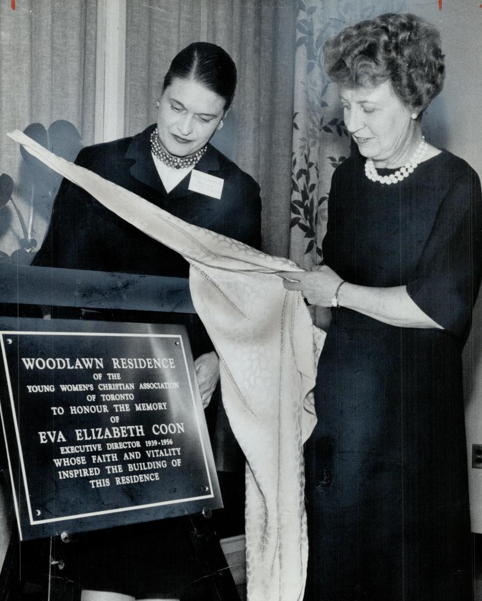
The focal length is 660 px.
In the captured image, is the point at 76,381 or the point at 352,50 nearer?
the point at 76,381

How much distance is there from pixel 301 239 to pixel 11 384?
996mm

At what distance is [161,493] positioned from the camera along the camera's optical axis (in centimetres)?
144

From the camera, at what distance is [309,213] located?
2.01m

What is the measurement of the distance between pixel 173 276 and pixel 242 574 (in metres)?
0.99

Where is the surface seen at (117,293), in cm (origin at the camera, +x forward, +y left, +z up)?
(157, 29, 2)

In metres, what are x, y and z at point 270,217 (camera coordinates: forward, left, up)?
(1.95, -0.09, 0.25)

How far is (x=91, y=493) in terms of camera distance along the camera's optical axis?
1.34 m

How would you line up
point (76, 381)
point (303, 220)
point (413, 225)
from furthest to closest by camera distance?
point (303, 220), point (413, 225), point (76, 381)

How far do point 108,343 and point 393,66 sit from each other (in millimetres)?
949

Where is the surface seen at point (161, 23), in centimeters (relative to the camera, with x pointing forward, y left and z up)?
(171, 20, 71)

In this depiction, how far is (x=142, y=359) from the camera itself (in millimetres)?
1488

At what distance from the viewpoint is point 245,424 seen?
5.33 feet

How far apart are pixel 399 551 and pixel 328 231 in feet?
2.80

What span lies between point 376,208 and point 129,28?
2.53 feet

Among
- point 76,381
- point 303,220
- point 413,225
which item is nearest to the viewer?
point 76,381

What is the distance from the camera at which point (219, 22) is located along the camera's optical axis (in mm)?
1808

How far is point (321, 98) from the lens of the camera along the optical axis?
6.37 ft

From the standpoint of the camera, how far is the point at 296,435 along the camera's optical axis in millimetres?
1647

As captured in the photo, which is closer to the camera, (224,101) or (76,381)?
(76,381)

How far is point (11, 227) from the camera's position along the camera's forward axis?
58.9 inches

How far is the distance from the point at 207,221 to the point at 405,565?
3.28 feet

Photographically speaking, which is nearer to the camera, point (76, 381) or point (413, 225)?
point (76, 381)
